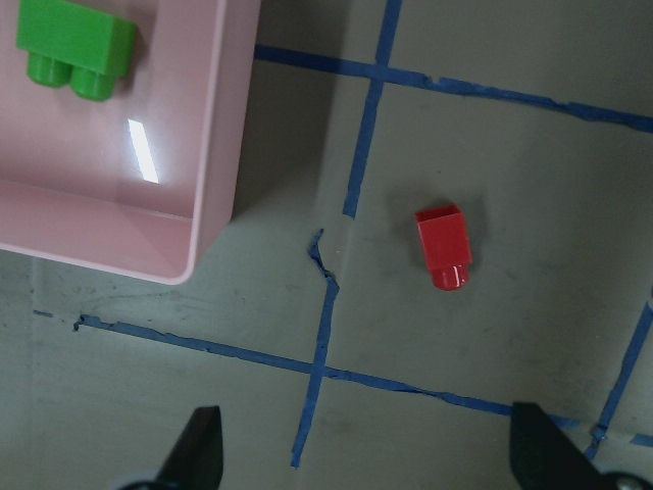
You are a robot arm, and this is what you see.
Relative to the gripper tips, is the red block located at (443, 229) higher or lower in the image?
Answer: The red block located at (443, 229) is higher in the image.
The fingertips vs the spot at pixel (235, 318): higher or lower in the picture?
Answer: In the picture, the fingertips appear lower than the spot at pixel (235, 318).
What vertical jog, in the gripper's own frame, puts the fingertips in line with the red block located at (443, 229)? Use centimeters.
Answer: It's 5.0 cm up in the gripper's frame.
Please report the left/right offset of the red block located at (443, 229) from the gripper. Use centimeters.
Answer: It's 6.6 cm right.
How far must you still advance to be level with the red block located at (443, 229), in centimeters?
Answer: Around 17.0 cm to go.
